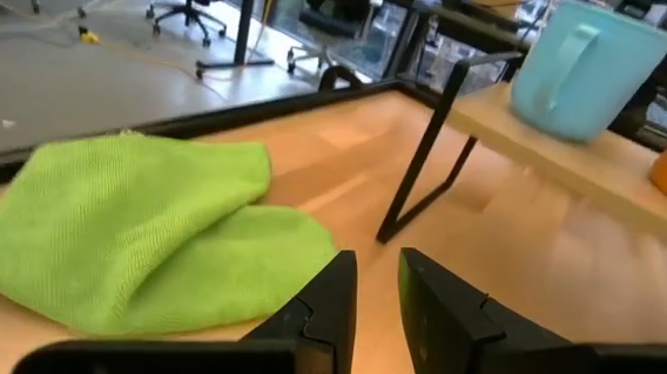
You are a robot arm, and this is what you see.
For someone looking through this camera's viewfinder, is the light-blue mug on their right or left? Answer: Right
As a diptych made by cutting this image in two, which panel shows the light-blue mug, left or right? Answer: Right
